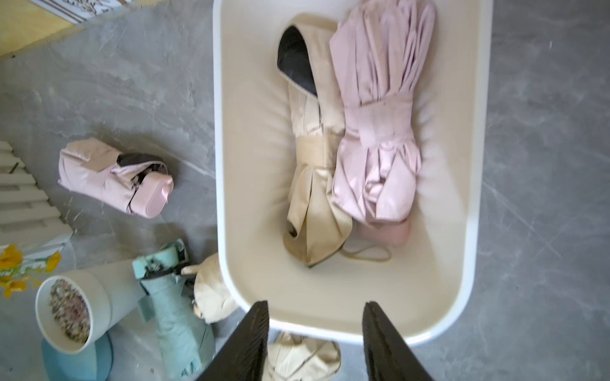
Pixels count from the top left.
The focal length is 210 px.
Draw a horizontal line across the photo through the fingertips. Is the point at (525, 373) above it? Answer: No.
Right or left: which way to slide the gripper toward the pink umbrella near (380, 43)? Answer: Right.
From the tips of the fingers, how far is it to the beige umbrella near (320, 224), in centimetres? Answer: 11.0 centimetres.
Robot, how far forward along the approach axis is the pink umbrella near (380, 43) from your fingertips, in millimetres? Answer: 126 millimetres.
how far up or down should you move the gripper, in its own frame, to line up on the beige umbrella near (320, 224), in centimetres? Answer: Down by 2.9 centimetres.
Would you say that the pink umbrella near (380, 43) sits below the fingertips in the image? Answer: No.
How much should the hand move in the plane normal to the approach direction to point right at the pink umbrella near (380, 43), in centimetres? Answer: Right by 4.9 centimetres and up by 10.9 centimetres.
